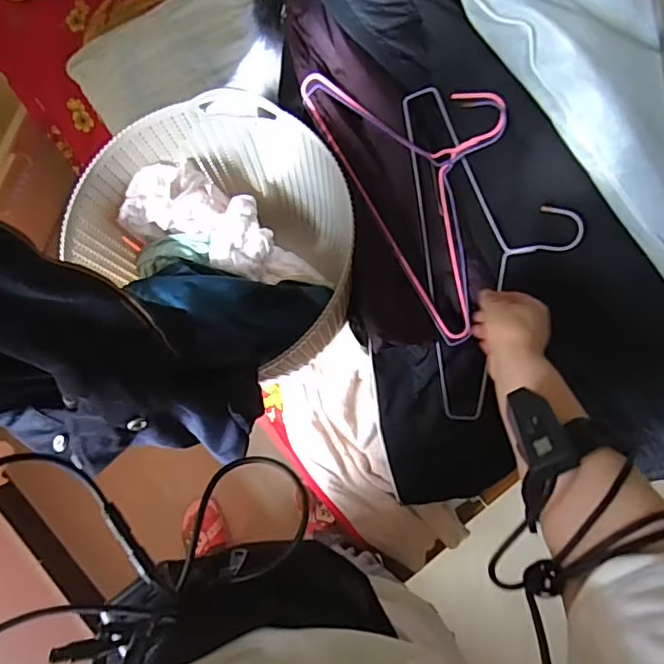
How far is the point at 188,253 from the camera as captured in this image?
84.5cm

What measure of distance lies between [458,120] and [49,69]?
0.79 metres

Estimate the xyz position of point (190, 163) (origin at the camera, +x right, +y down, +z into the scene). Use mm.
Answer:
(-210, -249, 824)

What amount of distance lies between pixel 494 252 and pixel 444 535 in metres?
0.50

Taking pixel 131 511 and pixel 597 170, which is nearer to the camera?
pixel 597 170

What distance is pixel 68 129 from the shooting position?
1.02 meters

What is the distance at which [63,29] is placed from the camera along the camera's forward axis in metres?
1.04

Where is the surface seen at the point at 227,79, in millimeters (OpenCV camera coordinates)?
(-196, -472, 1041)

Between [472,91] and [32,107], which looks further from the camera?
[32,107]

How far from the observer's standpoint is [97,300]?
0.833ft

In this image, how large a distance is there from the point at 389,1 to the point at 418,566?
0.85 metres

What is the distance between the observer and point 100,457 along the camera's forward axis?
36.8cm

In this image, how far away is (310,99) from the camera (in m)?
0.74

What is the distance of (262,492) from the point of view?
4.494 ft

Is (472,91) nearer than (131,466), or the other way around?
(472,91)

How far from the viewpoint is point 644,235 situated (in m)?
0.64

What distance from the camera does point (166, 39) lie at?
1.02 meters

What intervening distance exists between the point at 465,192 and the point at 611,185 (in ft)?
0.53

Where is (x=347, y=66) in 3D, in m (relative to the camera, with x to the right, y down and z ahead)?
(0.021, -0.348, 0.730)

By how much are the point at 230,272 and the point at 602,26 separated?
562 mm

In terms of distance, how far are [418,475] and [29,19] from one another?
1.08 meters

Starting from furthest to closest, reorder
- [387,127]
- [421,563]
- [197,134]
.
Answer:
[421,563] → [197,134] → [387,127]

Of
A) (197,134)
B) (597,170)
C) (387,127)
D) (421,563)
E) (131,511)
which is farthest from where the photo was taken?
(131,511)
